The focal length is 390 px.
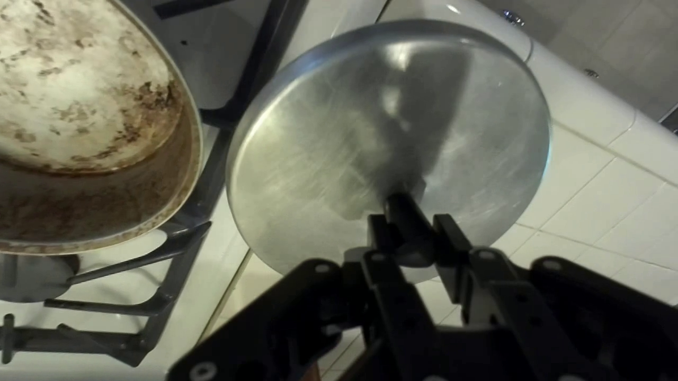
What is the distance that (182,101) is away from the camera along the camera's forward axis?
0.773ft

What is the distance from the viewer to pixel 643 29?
55.25 inches

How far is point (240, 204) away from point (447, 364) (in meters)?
0.12

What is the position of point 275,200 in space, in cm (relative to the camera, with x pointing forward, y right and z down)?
(17.4, -3.0, 0.3)

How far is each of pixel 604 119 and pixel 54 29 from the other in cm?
42.2

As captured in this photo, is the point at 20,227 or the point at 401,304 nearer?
the point at 401,304

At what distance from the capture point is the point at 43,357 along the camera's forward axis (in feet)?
1.42

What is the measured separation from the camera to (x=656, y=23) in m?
1.40

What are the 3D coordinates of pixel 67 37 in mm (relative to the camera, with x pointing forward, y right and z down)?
(199, -141, -80)

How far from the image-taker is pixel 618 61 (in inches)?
58.15

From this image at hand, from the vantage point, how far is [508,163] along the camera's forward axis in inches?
6.93

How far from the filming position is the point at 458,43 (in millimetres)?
139

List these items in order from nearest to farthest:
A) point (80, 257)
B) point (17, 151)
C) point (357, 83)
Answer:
point (357, 83), point (17, 151), point (80, 257)

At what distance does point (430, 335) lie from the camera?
0.276 ft

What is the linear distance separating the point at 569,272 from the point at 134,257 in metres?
0.35

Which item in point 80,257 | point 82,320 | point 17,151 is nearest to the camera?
point 17,151

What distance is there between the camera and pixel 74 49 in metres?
0.20

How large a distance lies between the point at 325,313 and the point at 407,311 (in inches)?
1.31

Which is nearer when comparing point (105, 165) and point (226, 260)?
point (105, 165)

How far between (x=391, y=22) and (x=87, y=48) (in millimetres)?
165

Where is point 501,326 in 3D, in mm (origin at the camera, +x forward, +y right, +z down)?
(92, 38, 32)

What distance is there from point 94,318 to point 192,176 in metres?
0.31

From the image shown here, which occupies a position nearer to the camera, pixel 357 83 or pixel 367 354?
pixel 367 354
